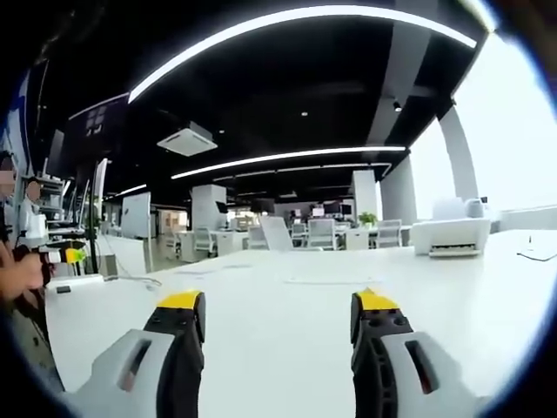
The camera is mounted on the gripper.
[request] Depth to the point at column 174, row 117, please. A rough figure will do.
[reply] 2.5 metres
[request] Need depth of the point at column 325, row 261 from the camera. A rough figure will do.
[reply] 0.8 metres
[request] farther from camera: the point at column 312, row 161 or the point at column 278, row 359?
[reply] The point at column 312, row 161
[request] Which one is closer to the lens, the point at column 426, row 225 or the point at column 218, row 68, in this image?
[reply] The point at column 426, row 225
